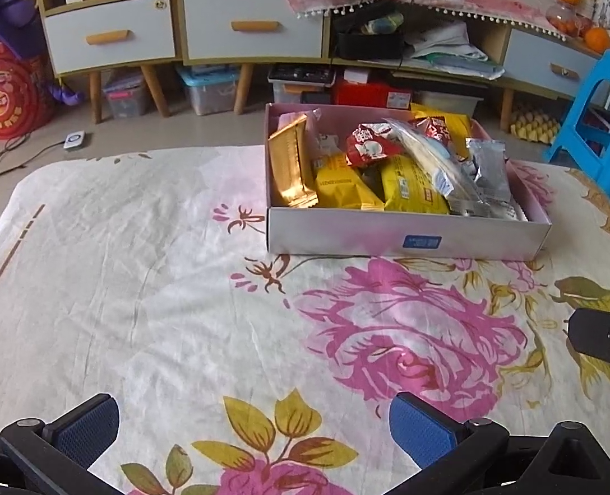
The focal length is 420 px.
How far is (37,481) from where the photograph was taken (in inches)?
2.35

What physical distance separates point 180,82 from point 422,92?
732 mm

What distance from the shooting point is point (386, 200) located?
0.34 m

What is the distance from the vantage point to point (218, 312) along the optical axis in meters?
0.30

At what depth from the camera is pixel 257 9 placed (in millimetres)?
967

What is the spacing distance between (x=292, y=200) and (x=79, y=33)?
1.01 meters

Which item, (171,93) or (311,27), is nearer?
(311,27)

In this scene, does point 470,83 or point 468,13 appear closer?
point 468,13

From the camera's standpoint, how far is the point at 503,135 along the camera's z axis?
1279 mm

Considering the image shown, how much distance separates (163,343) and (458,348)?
0.21 m

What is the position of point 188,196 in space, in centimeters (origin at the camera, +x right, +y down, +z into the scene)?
(-11.1, -5.0, 39.1)

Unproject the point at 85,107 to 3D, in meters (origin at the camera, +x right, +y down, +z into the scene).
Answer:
(-0.732, -0.505, 1.242)

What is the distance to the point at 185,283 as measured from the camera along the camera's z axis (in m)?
0.31

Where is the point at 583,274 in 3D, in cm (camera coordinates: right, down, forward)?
(28.3, 1.8, 35.5)

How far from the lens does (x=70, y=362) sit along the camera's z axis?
254mm

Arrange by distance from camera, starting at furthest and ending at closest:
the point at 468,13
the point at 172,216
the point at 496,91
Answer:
the point at 496,91, the point at 468,13, the point at 172,216

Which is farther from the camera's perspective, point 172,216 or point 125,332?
point 172,216

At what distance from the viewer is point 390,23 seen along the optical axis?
991 millimetres

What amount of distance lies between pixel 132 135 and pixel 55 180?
0.78m

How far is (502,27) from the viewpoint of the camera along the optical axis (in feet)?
3.37

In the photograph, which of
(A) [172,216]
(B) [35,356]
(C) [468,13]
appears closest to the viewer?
(B) [35,356]

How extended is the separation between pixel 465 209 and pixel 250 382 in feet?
0.74

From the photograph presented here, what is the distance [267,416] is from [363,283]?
0.13 m
